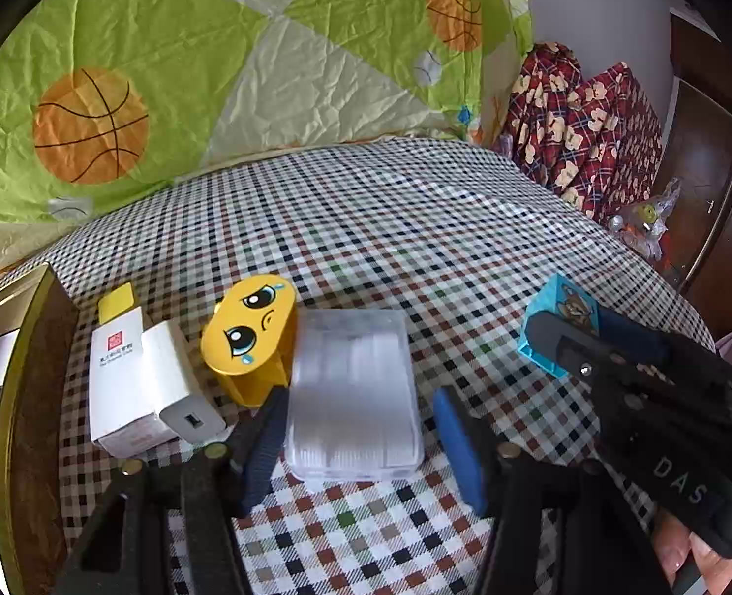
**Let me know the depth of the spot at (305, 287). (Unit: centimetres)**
Approximately 19.3 centimeters.

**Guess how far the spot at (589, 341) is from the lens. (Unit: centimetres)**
About 8.9 centimeters from the camera.

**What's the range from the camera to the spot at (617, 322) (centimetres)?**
Estimated at 11.8 centimeters.

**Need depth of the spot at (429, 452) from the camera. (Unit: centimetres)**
Around 11.9 centimeters.

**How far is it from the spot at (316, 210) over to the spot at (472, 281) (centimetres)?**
15.2 centimeters

